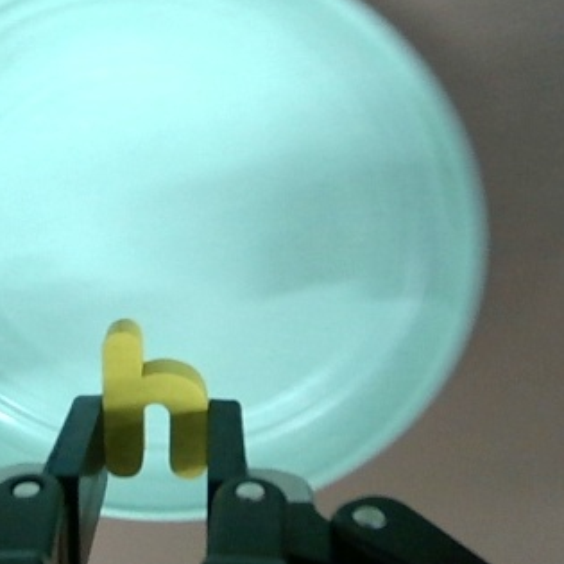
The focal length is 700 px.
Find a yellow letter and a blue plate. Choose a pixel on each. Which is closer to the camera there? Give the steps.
Yellow letter: at (135, 385), depth ≈ 15.1 cm
Blue plate: at (151, 126), depth ≈ 20.9 cm
Comparison: 15.1 < 20.9
Closer: yellow letter
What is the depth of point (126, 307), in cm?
23.6
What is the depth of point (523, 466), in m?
0.265
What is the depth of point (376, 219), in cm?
21.5
